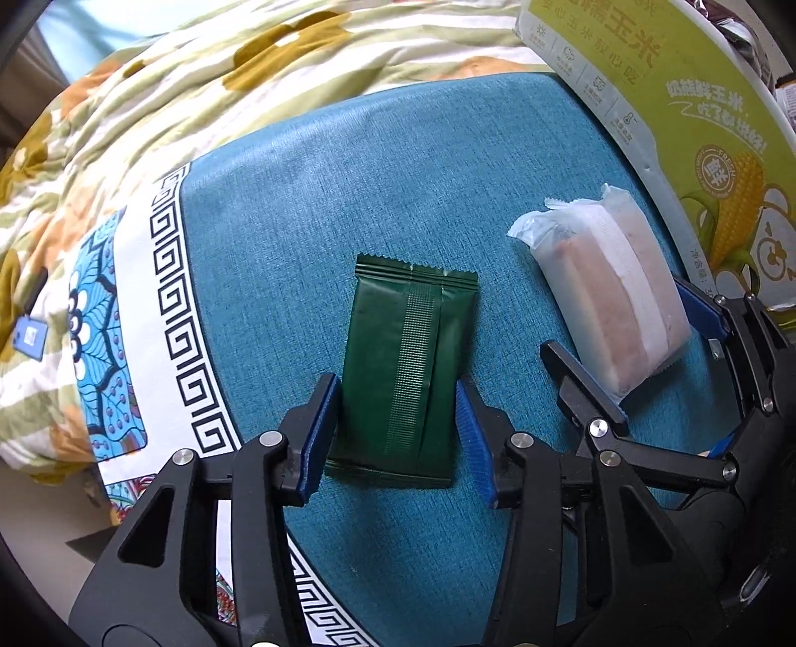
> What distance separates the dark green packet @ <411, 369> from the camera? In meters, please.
Estimated at 0.112 m.
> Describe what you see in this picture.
Black gripper jaws with blue pads are on either side of a dark green sealed packet on a blue surface, with a clear-wrapped item and a corn package to the right and patterned fabric behind.
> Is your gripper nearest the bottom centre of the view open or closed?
It is open.
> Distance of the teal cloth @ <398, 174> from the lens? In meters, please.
I'd estimate 0.137 m.
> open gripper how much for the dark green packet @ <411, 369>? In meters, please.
0.043 m wide.
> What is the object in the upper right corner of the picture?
It is a green and white package with a picture of corn on it.
